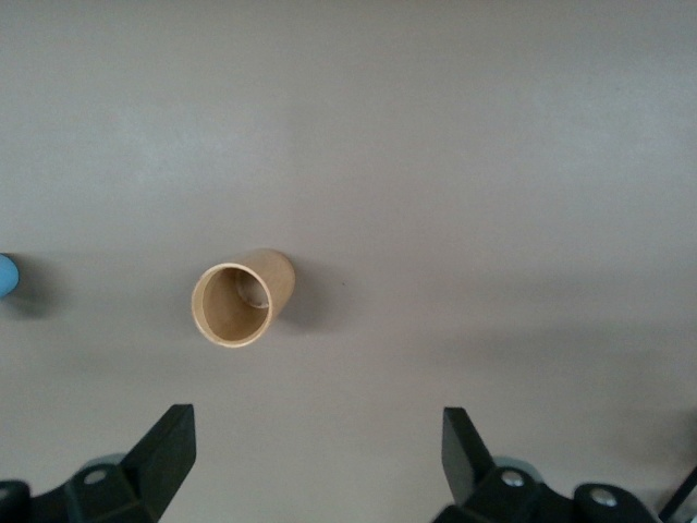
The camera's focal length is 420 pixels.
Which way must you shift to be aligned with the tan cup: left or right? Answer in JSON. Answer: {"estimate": "left"}
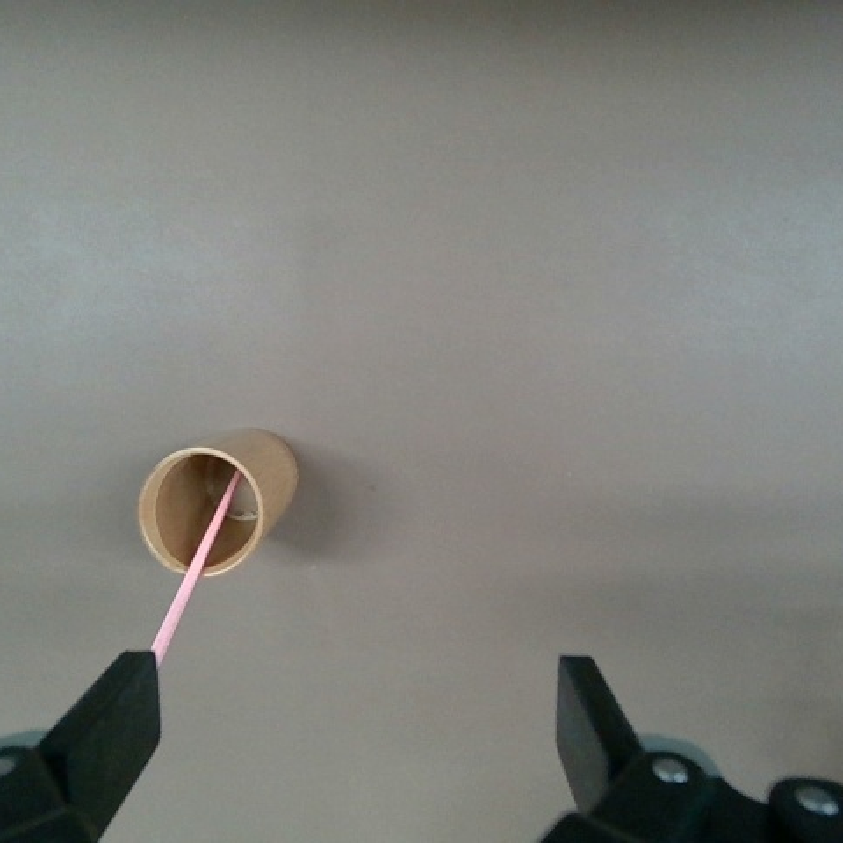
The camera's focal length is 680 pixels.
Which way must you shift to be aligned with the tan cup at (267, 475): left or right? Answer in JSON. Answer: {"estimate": "left"}
